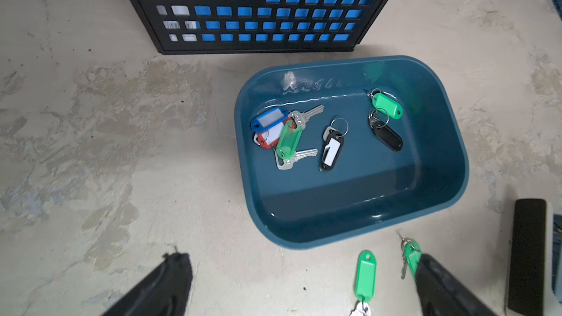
Q: How far away from the fingertips is the black-tagged key at (381,129)?
(a) 135 mm (b) 72 mm (c) 254 mm
A: (c)
Q: Align with the green key fob at (384,103): left or right?
(a) right (b) left
A: (a)
